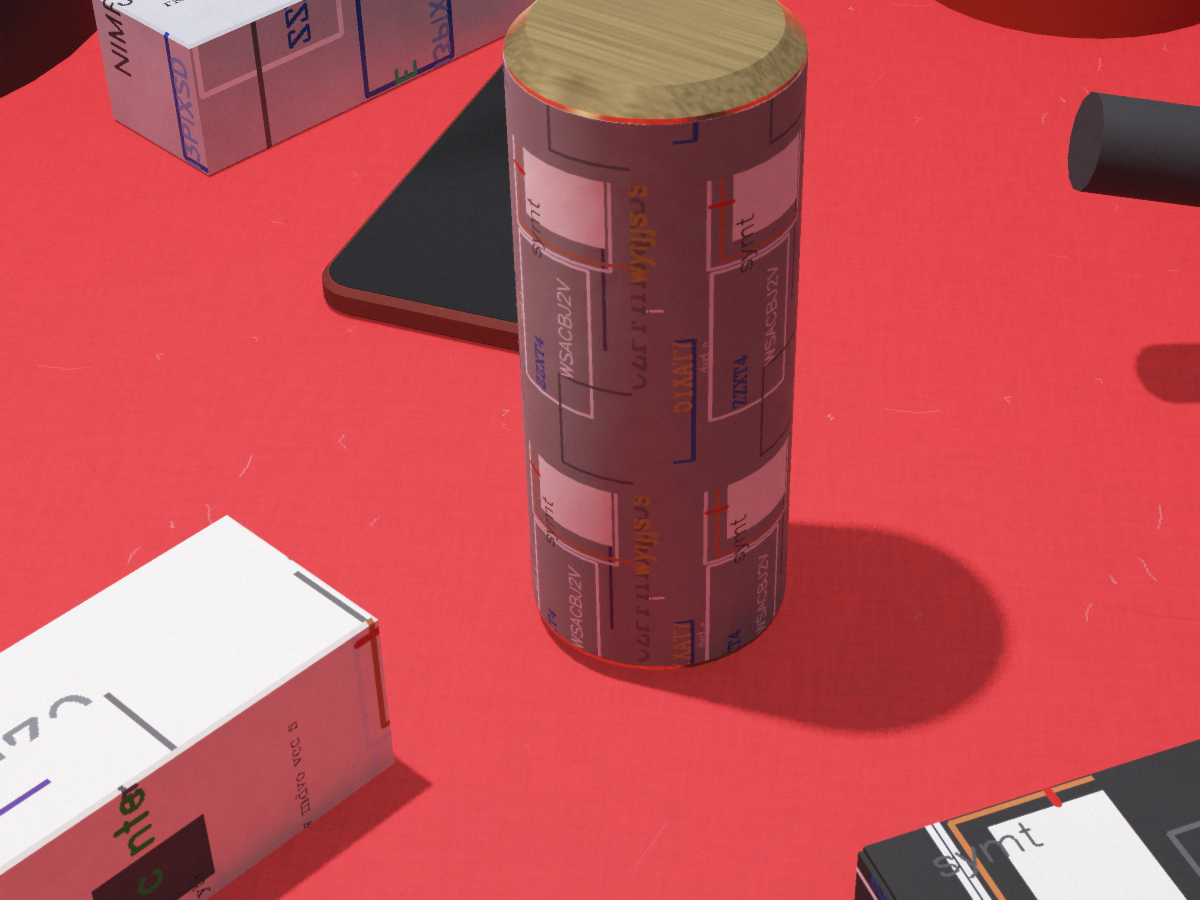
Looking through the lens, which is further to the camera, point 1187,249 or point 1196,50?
point 1196,50

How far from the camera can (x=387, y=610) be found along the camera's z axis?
18.08 inches

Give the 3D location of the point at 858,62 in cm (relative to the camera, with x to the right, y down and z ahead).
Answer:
(7.6, -11.4, 64.0)

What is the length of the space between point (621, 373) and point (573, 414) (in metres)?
0.016

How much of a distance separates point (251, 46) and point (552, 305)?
0.750ft

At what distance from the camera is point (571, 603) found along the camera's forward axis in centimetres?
43.6

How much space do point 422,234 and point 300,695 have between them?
19.2 centimetres

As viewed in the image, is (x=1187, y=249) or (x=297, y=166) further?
(x=297, y=166)

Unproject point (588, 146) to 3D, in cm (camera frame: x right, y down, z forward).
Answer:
(-0.2, -5.1, 36.5)

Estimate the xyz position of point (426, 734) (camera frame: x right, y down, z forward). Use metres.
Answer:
(-0.034, 0.056, 0.431)

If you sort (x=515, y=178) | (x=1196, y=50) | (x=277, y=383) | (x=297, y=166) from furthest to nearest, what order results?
1. (x=1196, y=50)
2. (x=297, y=166)
3. (x=277, y=383)
4. (x=515, y=178)

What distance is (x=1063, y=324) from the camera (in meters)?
0.535

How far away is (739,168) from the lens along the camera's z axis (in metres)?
0.369

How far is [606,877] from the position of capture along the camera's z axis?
1.317 ft

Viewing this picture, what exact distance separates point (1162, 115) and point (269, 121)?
25.2cm

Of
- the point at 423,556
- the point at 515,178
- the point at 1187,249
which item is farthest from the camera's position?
the point at 1187,249

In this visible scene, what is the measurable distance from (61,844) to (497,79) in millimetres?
315

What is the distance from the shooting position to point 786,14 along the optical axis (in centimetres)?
38.0

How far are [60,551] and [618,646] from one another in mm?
129

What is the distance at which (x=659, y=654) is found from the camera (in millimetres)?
435

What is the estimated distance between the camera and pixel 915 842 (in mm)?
381

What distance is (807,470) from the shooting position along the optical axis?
1.616ft

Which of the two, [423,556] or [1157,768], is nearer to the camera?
[1157,768]
